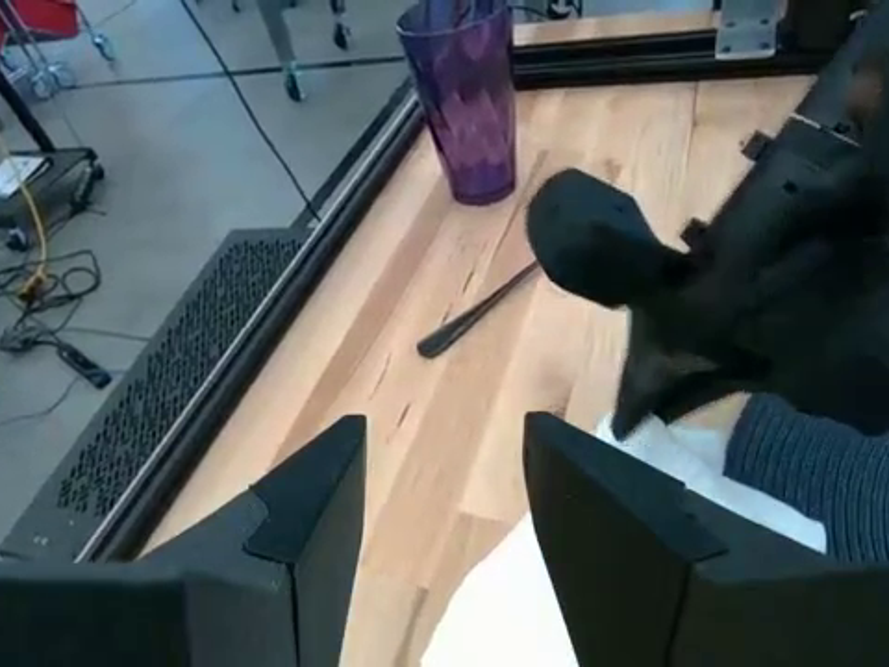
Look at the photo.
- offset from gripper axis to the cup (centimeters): 5 right / 8 up
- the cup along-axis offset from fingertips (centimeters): 39
